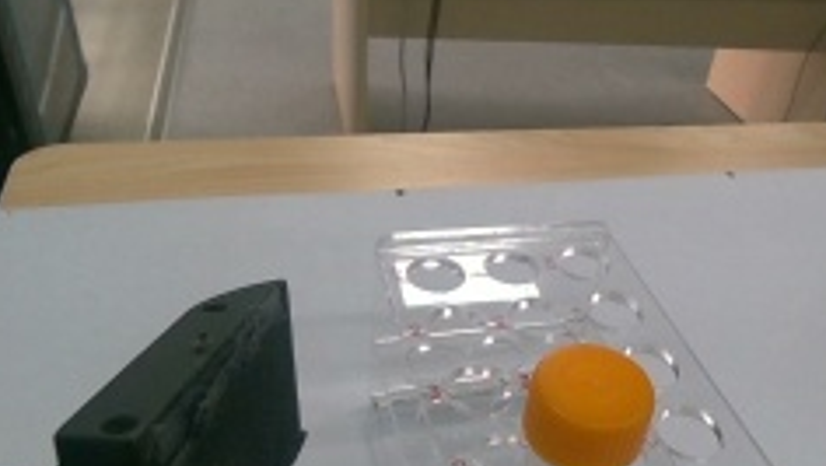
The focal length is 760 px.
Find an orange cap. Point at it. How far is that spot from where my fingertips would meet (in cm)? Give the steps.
Where the fingertips would meet: pixel (567, 328), depth ≈ 11.2 cm
Orange cap: pixel (589, 401), depth ≈ 12.2 cm
Ahead = object depth − fingertip depth = 12.2 − 11.2 = 1.0 cm
Right of the fingertips ≈ 0.5 cm
Down from the fingertips ≈ 1.2 cm
Total distance = √(ahead² + right² + down²) = √(1.0² + 0.5² + 1.2²) = 1.6 cm
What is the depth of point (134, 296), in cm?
31.0
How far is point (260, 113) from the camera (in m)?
1.901
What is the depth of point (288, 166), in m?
0.438
